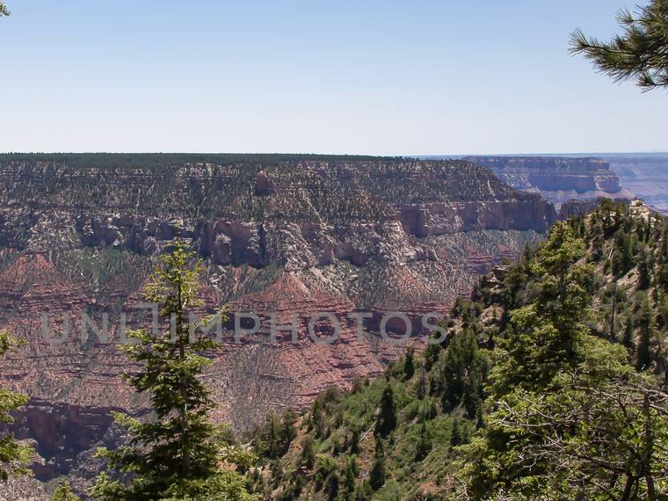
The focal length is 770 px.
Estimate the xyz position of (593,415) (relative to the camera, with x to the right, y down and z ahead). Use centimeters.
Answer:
(195, 127, 608)

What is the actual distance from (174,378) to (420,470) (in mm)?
34078

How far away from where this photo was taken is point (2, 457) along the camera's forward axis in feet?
37.4

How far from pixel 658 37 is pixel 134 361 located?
398 inches

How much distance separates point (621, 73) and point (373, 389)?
61.3 metres

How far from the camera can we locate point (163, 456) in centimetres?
1257

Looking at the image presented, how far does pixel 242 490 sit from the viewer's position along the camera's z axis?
478 inches

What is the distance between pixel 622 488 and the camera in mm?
6147

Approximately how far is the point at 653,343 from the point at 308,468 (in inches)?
934

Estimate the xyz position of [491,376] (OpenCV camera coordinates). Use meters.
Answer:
(3.33, 2.75, 16.99)

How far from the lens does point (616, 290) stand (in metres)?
54.7

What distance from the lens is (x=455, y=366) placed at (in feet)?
187

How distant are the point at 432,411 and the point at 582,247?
39162 millimetres

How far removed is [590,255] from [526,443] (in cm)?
5634

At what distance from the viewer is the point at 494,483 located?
1544cm

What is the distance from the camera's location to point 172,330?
1312 cm

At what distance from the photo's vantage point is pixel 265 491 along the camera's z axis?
51.6m

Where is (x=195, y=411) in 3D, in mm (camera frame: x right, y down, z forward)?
(-2344, 2721, 12669)
